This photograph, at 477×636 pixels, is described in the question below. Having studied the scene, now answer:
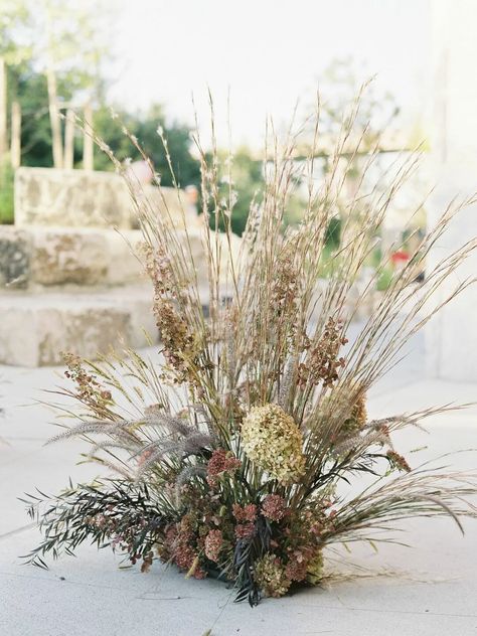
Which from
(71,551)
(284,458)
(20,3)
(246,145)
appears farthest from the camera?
(246,145)

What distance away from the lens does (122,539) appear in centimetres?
217

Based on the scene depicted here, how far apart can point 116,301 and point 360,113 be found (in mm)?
8584

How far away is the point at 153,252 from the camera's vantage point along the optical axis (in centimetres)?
220

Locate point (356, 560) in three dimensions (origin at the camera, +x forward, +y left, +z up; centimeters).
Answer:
(240, -30, -62)

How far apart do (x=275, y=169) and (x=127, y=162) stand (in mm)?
341

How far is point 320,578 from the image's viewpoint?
2.18m

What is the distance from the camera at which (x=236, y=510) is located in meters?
2.04

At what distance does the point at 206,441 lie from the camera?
6.95ft

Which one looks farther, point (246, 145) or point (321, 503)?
point (246, 145)

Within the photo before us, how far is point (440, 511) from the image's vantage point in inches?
89.0

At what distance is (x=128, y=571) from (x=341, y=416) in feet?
2.14

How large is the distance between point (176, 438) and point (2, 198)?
729cm

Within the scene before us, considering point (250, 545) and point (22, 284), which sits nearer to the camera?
point (250, 545)

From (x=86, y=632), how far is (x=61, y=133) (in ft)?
39.1

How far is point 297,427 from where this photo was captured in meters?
2.06

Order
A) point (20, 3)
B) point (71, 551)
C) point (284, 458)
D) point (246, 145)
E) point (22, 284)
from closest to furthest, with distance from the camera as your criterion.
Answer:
1. point (284, 458)
2. point (71, 551)
3. point (22, 284)
4. point (20, 3)
5. point (246, 145)

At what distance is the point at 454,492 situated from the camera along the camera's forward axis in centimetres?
206

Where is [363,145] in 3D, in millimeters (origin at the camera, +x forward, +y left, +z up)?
(14883, -1975, 2721)

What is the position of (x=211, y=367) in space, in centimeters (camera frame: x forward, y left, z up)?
(221, 6, -12)

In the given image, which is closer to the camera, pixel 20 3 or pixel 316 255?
pixel 316 255

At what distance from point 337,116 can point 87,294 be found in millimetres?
8042

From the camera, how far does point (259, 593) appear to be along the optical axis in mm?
2092
